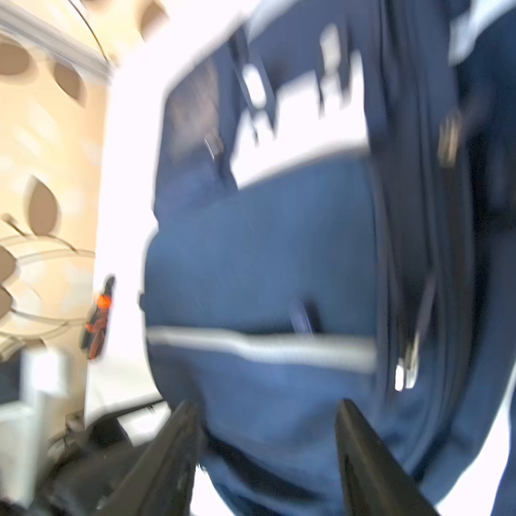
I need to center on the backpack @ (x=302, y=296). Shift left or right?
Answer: right
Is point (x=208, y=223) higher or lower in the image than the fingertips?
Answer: higher
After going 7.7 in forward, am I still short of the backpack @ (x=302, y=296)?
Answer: no
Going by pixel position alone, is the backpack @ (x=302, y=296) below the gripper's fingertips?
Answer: no
